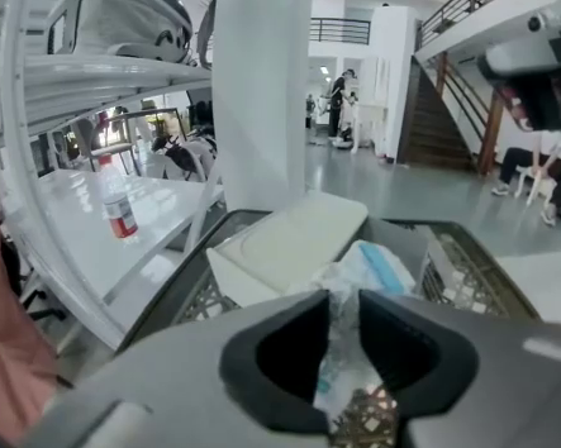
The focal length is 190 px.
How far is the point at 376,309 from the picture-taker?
88 millimetres

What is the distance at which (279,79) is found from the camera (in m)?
0.296

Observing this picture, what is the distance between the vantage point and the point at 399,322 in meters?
0.070

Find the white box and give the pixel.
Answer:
(283,247)

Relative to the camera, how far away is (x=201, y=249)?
31.0cm

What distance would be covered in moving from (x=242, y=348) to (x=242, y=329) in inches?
0.47

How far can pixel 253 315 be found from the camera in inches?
3.40

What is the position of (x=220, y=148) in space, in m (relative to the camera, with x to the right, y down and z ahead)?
(-0.131, -0.155, 0.395)

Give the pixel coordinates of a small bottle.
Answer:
(118, 211)

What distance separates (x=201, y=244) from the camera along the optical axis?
1.042ft

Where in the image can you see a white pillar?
[272, 42]

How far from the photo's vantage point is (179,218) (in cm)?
44.2

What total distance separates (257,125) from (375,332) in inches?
14.72

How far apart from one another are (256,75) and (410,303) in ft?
1.331

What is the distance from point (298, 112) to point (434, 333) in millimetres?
374

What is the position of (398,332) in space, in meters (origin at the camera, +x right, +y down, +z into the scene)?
(0.049, 0.051, 0.070)

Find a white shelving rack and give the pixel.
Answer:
[113,66]

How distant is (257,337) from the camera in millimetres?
70
